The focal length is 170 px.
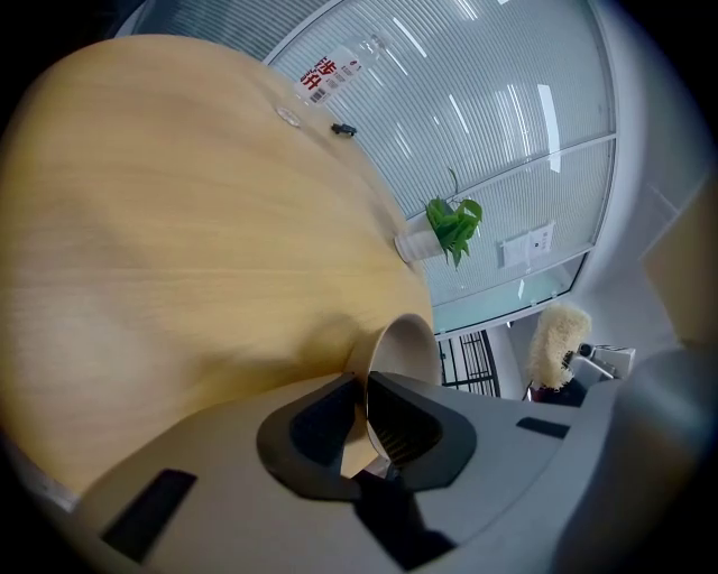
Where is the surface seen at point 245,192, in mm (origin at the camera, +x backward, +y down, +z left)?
(-123, -85, 103)

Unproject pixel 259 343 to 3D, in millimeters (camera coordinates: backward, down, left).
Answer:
(-100, 38, 66)

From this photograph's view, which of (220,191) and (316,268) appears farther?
(316,268)

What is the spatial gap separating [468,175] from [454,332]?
1533 mm

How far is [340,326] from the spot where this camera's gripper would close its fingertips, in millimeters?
63

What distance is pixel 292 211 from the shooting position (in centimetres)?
16.5

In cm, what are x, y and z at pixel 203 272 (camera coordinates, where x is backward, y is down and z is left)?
(-8.3, -0.9, 9.7)

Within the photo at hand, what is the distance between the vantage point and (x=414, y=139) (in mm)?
634

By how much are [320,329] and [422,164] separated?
0.938 meters

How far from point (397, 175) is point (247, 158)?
84.3cm

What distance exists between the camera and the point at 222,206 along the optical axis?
0.338ft

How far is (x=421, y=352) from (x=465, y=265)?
3.945 feet

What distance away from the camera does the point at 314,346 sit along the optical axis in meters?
0.134

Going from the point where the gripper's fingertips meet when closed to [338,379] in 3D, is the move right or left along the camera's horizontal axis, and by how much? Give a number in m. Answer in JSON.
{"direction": "left", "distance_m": 0.021}

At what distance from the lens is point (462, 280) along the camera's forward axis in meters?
1.233

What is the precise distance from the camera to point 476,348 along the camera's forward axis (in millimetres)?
1654

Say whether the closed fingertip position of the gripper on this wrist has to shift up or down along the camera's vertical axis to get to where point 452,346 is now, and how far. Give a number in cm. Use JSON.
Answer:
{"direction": "down", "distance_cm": 65.7}

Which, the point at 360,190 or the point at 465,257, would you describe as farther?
the point at 465,257

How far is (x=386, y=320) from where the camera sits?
24.2 centimetres

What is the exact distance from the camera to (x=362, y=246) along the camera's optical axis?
26.6 cm

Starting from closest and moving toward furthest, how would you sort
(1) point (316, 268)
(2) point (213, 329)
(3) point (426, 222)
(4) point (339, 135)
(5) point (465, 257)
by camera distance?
(2) point (213, 329) < (1) point (316, 268) < (3) point (426, 222) < (4) point (339, 135) < (5) point (465, 257)

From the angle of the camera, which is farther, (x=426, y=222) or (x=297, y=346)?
(x=426, y=222)

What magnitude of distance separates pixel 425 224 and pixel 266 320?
359mm

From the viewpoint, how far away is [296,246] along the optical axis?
156 mm

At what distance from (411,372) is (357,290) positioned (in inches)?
4.60

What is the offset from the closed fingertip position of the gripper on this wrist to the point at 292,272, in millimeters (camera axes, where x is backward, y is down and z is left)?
(-32, -66, 67)

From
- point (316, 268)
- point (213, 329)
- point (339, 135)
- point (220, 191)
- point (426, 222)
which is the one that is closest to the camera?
point (213, 329)
